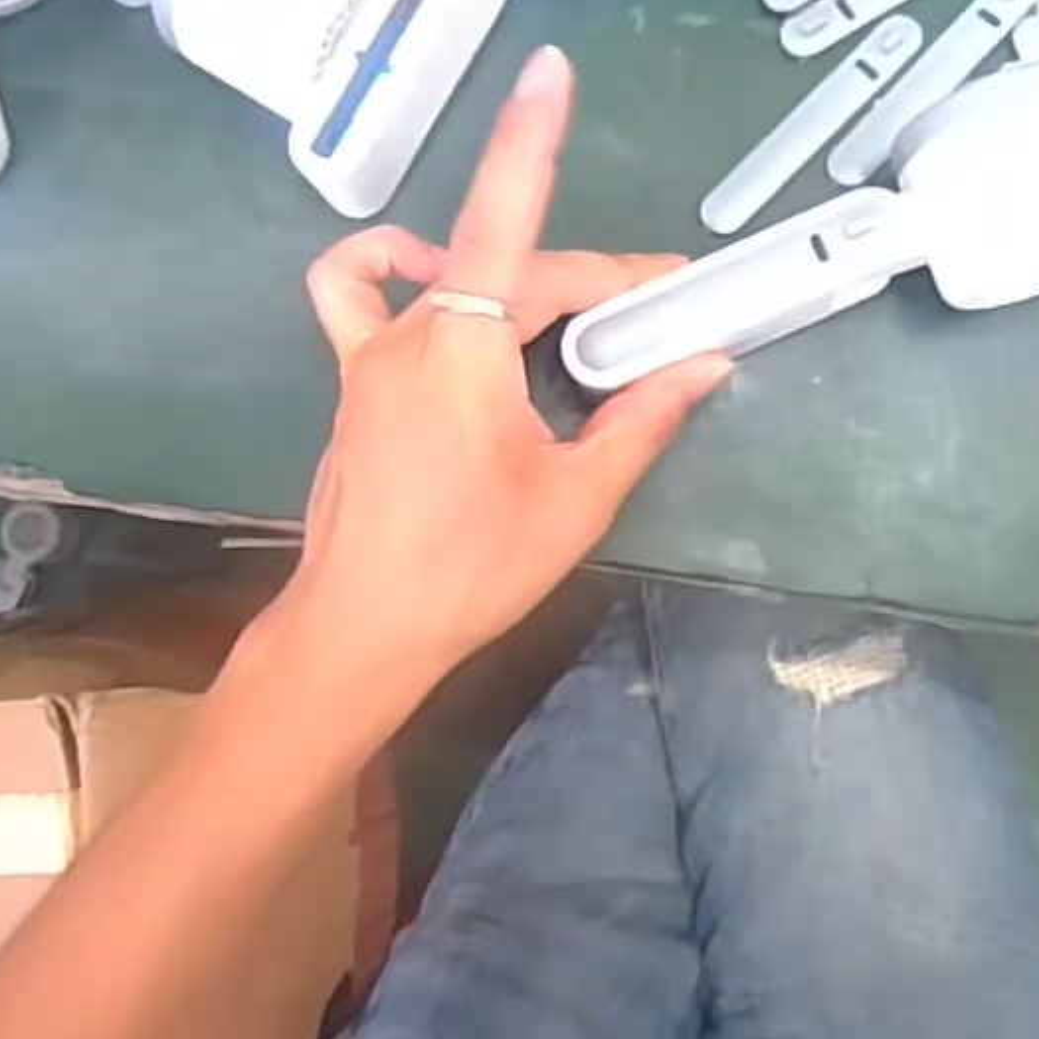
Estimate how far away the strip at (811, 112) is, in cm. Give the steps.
Endpoints: (706, 229), (916, 21)
True size ≈ 9.5 cm
Size in pixels = √((916 - 706)² + (229 - 21)²) = 296 px
Focal length ≈ 1130 px
Depth = focal length × true size / size in pixels = 1130 × 9.5 / 296 = 36.3 cm
